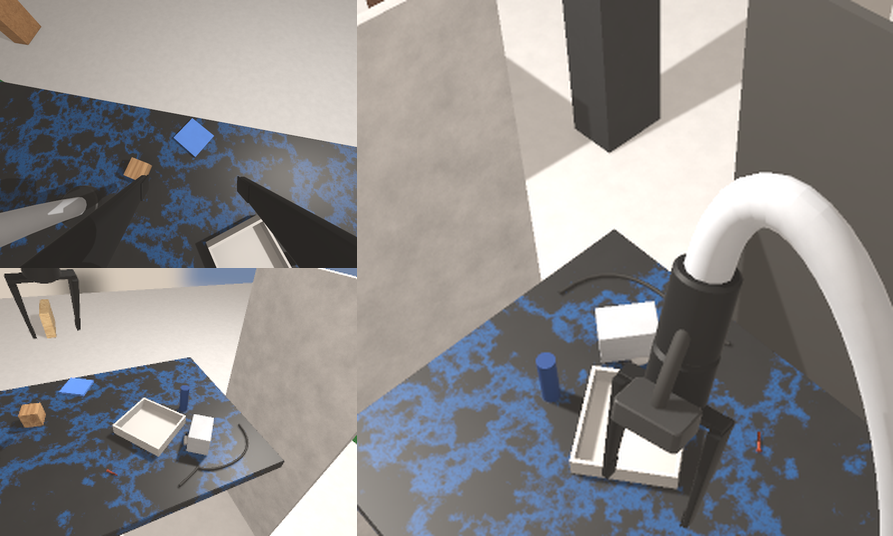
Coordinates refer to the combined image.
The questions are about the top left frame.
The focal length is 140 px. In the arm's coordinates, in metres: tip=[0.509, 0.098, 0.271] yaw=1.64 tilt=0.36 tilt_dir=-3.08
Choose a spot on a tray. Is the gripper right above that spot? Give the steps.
Tray: pixel (247, 247)
Where the gripper would land: (185, 182)
Gap right in the image: about 0.134 m
Gap up in the image: about -0.133 m
Image right, in the arm's axes = (cos(yaw), sin(yaw)) = (cos(1.64), sin(1.64)) = (-0.069, 0.998)
Image up, in the arm's axes = (-sin(yaw), cos(yaw)) = (-0.998, -0.069)
Move = gap right * image right + gap up * image up = 0.134 * (-0.069, 0.998) + (-0.133) * (-0.998, -0.069) = (0.123, 0.143) m
Goal = tip + move = (0.509, 0.098) + (0.123, 0.143) = (0.632, 0.241) m
Distance to move = sqrt(0.123^2 + 0.143^2) = 0.189 m
Lined up (within 0.02 m)? 0.189 >= 0.02, so no
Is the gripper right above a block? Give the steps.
Block: pixel (137, 168)
Where the gripper would land: (185, 182)
Gap right in the image: about -0.112 m
Gap up in the image: about 0.028 m
Image right, in the arm's axes = (cos(yaw), sin(yaw)) = (cos(1.64), sin(1.64)) = (-0.069, 0.998)
Image up, in the arm's axes = (-sin(yaw), cos(yaw)) = (-0.998, -0.069)
Move = gap right * image right + gap up * image up = -0.112 * (-0.069, 0.998) + 0.028 * (-0.998, -0.069) = (-0.020, -0.114) m
Goal = tip + move = (0.509, 0.098) + (-0.020, -0.114) = (0.489, -0.016) m
Distance to move = sqrt((-0.020)^2 + (-0.114)^2) = 0.116 m
Lined up (within 0.02 m)? 0.116 >= 0.02, so no
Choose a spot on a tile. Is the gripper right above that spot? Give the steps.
Tile: pixel (193, 137)
Where the gripper would land: (185, 182)
Gap right in the image: about 0.021 m
Gap up in the image: about 0.116 m
Image right, in the arm's axes = (cos(yaw), sin(yaw)) = (cos(1.64), sin(1.64)) = (-0.069, 0.998)
Image up, in the arm's axes = (-sin(yaw), cos(yaw)) = (-0.998, -0.069)
Move = gap right * image right + gap up * image up = 0.021 * (-0.069, 0.998) + 0.116 * (-0.998, -0.069) = (-0.117, 0.013) m
Goal = tip + move = (0.509, 0.098) + (-0.117, 0.013) = (0.392, 0.111) m
Distance to move = sqrt((-0.117)^2 + 0.013^2) = 0.118 m
Lined up (within 0.02 m)? 0.118 >= 0.02, so no
